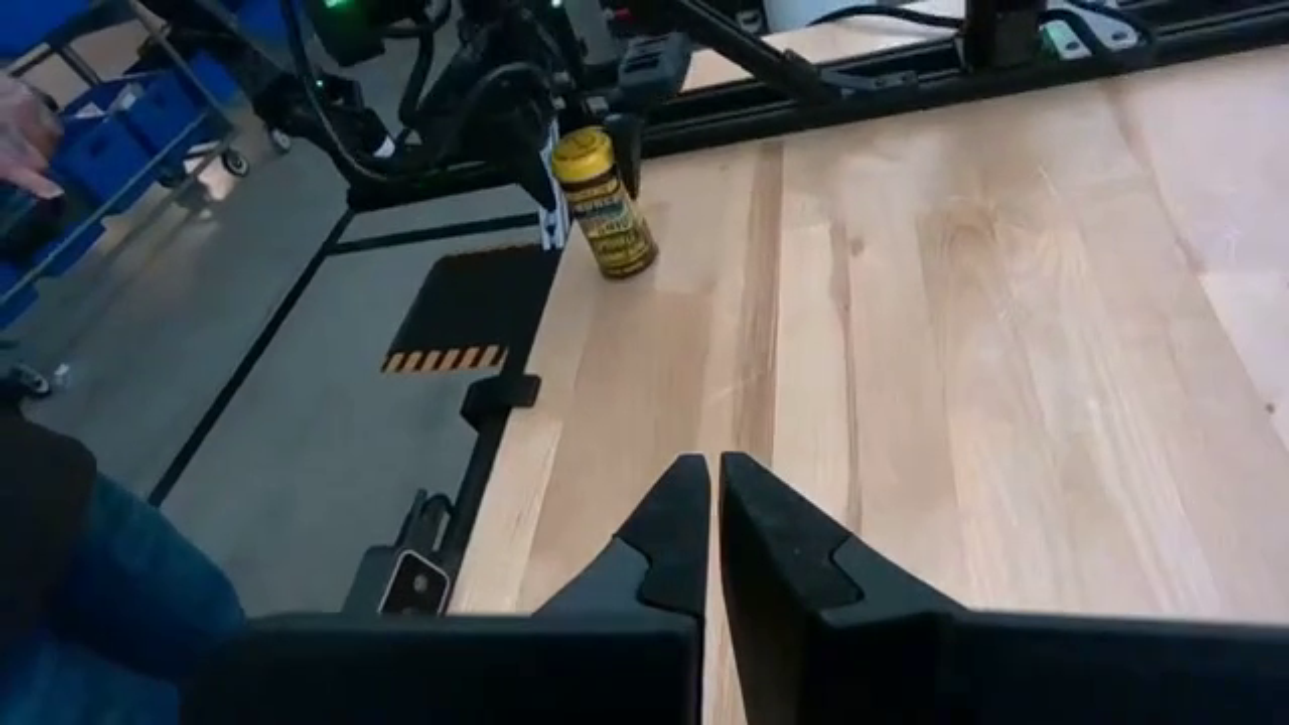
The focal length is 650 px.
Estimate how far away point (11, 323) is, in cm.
231.5
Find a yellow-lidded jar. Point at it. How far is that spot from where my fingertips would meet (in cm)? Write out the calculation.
Where the fingertips would meet: at (710, 476), depth ≈ 10.9 cm
Yellow-lidded jar: at (585, 164), depth ≈ 43.2 cm
Forward = object depth − fingertip depth = 43.2 − 10.9 = 32.3 cm
Right of the fingertips ≈ -5.2 cm
Down from the fingertips ≈ -15.3 cm
Distance = √(forward² + right² + down²) = √(32.3² + (-5.2)² + (-15.3)²) = 36.1 cm
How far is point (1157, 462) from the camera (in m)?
0.308
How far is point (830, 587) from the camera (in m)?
0.063
